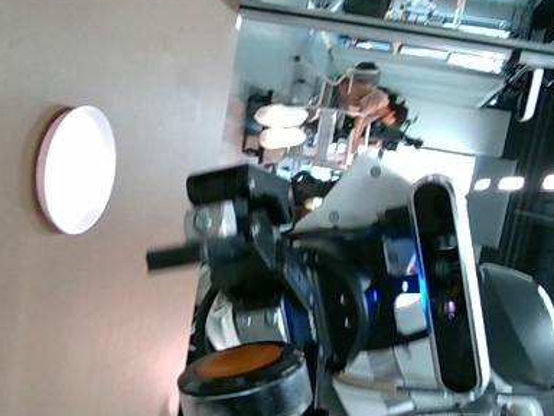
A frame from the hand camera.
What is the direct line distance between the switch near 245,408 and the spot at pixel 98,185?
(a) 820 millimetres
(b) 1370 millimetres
(a) 820 millimetres
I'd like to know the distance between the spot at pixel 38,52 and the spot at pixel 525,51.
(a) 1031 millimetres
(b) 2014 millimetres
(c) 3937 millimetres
(a) 1031 millimetres
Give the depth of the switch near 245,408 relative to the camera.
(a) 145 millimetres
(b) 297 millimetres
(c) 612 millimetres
(a) 145 millimetres
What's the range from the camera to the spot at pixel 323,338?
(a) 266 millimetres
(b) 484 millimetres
(a) 266 millimetres
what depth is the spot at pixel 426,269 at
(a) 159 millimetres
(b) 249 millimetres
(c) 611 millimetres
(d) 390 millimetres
(b) 249 millimetres
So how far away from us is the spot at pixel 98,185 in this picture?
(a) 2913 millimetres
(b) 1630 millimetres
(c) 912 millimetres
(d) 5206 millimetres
(c) 912 millimetres
